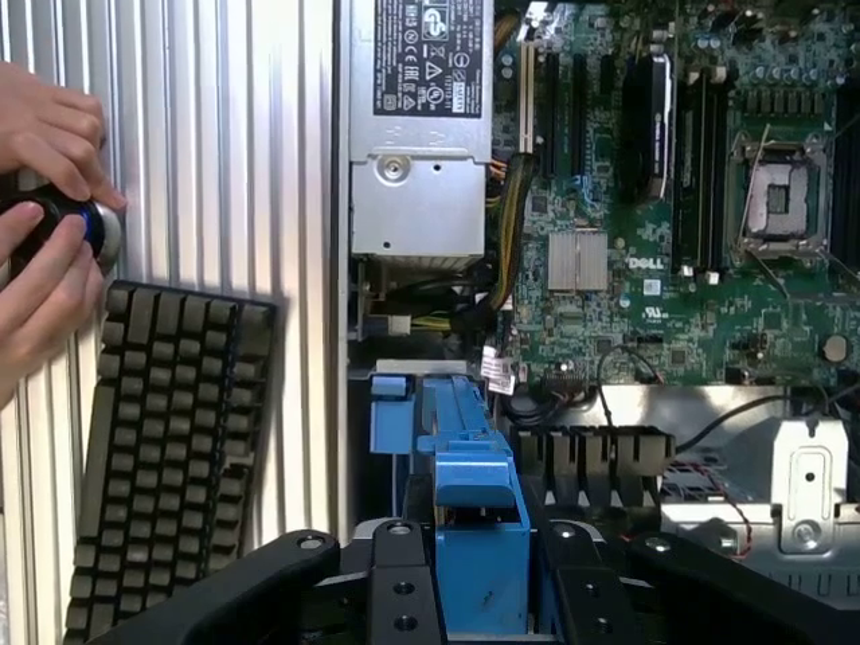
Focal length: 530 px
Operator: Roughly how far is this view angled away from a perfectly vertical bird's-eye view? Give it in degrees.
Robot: Around 2°
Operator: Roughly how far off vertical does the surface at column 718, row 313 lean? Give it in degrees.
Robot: Around 87°
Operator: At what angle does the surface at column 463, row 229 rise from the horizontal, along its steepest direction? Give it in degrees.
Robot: Around 2°
